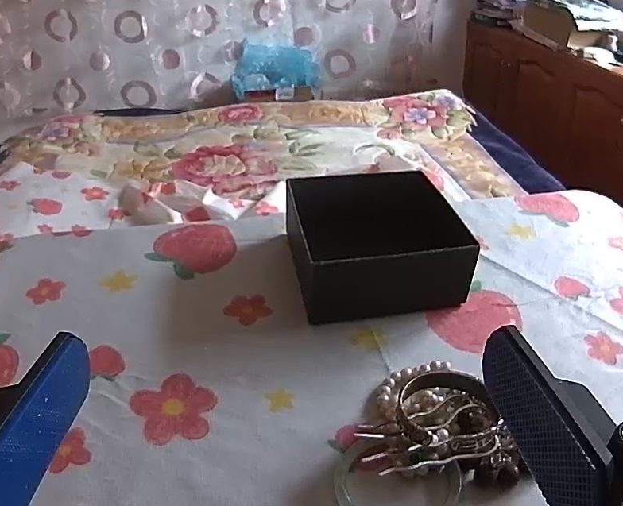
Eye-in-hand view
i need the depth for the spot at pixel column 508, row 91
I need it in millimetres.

Approx. 1980 mm

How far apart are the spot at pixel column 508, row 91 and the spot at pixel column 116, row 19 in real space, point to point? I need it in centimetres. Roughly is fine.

Approx. 177 cm

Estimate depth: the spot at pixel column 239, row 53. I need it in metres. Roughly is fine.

Approx. 2.05 m

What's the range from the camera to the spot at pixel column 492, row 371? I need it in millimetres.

Approx. 110 mm

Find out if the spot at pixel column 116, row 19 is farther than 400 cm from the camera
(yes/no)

No

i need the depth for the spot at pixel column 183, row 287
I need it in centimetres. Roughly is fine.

Approx. 39 cm

